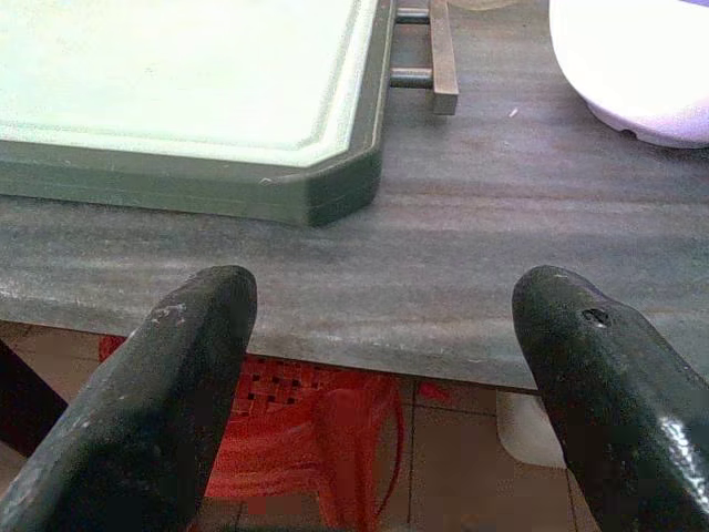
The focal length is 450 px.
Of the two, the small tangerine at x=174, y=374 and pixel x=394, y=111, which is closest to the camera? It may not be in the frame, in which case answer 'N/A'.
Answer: N/A
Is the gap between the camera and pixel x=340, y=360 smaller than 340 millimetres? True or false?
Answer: true
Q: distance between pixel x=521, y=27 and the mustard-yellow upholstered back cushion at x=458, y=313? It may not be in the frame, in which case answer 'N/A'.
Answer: N/A
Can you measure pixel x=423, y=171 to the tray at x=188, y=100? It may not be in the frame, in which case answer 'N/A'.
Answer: 99 millimetres
